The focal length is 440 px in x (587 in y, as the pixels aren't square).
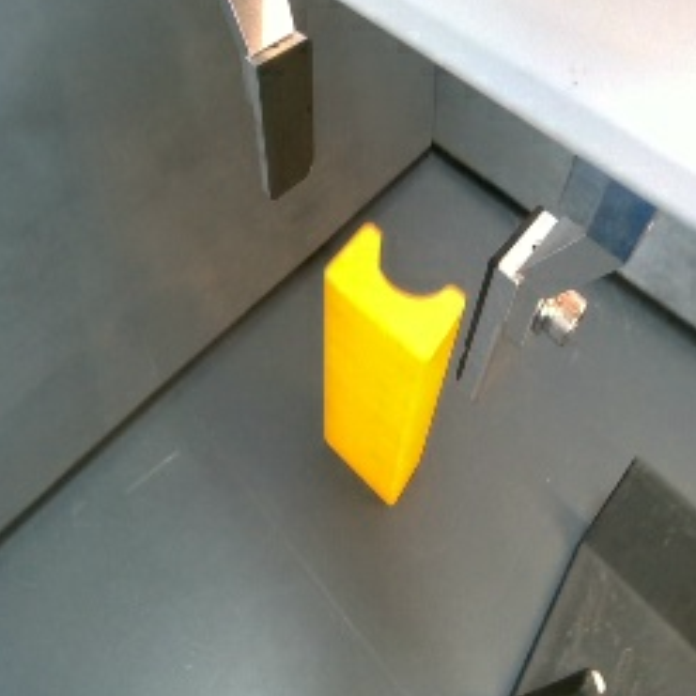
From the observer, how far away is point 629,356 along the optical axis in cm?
28.5

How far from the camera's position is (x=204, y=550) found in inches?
8.58

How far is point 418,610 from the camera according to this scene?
21.0cm

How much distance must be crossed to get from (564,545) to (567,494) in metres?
0.022

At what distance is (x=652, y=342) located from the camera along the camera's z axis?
291 millimetres

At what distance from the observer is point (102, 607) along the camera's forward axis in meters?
0.204

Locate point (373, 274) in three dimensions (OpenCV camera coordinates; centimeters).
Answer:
(1.0, -2.1, 16.9)

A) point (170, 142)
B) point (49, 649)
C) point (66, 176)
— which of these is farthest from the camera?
point (170, 142)

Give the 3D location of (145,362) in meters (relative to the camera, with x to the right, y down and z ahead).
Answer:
(-0.113, 0.006, 0.243)

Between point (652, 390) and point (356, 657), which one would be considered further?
point (652, 390)

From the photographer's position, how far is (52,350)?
0.218m

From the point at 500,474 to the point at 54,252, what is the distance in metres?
0.249

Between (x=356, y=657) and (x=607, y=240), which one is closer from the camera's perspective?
(x=607, y=240)

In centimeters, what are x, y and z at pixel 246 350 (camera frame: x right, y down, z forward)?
(-6.3, 0.1, 27.4)

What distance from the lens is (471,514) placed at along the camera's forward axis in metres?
0.233

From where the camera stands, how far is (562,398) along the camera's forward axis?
0.879ft

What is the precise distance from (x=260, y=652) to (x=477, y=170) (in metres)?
0.295

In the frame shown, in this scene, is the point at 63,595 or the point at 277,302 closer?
the point at 63,595

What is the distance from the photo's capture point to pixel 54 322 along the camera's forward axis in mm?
219

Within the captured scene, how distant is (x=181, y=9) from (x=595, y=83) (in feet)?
0.827

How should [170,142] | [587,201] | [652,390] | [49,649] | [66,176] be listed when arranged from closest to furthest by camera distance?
[587,201]
[49,649]
[66,176]
[170,142]
[652,390]

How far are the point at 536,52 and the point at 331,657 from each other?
19.5cm
